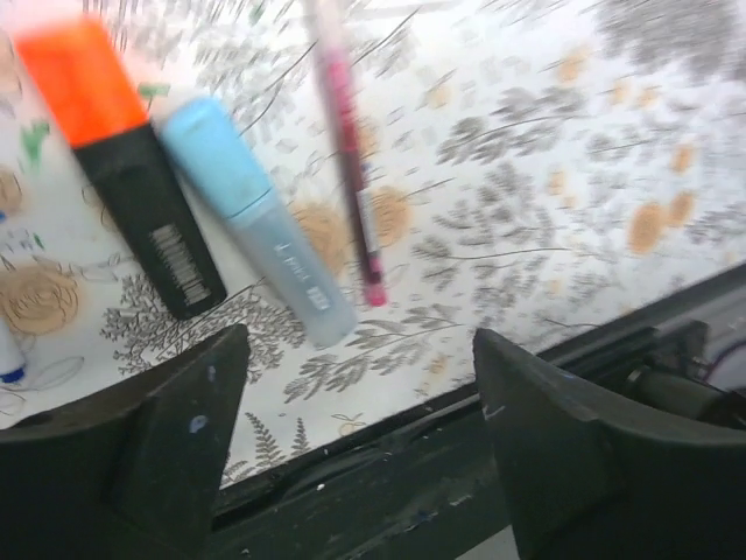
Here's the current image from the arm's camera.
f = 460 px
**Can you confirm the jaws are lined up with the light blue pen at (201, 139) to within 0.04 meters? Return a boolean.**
false

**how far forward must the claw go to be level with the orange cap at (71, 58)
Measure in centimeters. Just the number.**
6

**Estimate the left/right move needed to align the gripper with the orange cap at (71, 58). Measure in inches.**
left: 3

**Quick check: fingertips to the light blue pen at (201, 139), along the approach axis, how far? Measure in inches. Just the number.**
2

